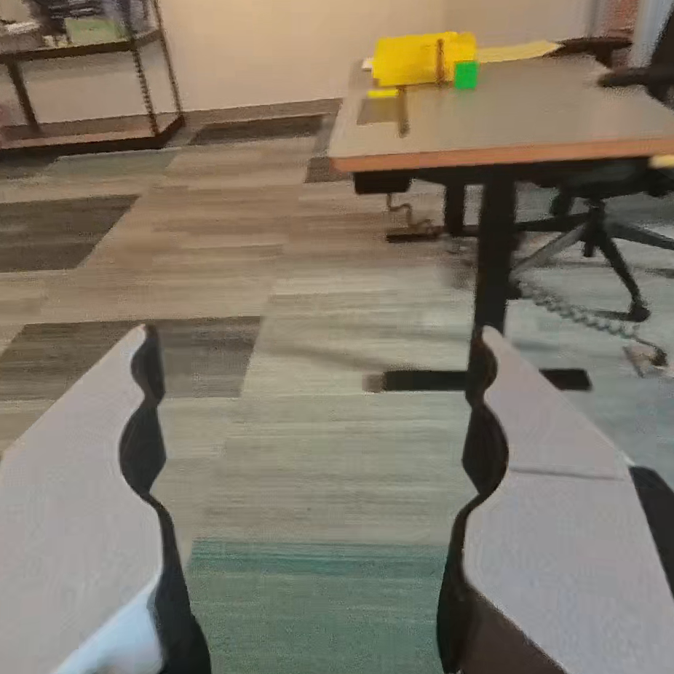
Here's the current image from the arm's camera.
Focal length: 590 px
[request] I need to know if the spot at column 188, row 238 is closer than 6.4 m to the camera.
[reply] Yes
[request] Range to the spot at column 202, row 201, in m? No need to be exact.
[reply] About 3.2 m
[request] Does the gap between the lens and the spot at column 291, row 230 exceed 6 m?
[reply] No
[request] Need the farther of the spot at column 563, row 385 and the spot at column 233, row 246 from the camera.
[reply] The spot at column 233, row 246
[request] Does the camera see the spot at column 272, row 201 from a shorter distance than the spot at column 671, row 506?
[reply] No
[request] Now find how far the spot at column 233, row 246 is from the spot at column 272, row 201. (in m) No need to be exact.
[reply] About 0.6 m
